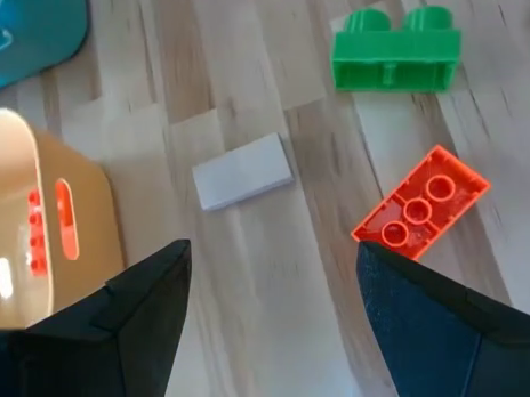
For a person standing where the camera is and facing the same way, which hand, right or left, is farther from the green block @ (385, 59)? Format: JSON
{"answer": "left"}
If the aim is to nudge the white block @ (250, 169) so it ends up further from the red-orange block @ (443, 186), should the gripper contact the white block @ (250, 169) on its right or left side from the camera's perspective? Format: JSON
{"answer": "right"}
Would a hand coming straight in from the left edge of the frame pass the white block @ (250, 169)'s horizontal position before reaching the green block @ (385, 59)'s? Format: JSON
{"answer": "yes"}
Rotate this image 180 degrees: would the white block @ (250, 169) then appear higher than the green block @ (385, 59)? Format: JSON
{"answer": "yes"}
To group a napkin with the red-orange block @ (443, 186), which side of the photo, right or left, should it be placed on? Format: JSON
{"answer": "right"}
